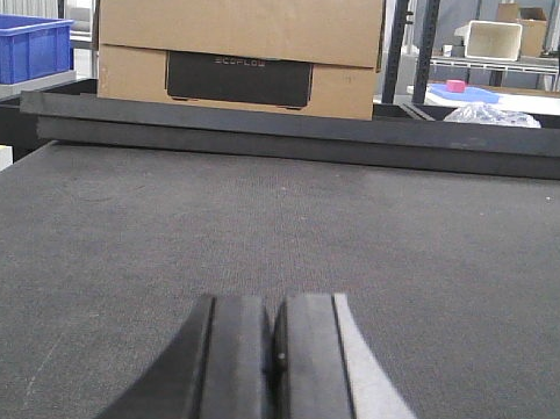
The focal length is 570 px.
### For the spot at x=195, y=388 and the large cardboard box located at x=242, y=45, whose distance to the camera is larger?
large cardboard box located at x=242, y=45

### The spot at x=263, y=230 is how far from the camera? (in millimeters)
643

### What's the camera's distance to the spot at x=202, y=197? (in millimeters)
732

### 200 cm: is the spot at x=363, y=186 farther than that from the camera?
nope

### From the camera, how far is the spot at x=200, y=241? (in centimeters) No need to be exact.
60

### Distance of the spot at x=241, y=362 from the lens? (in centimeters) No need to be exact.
9

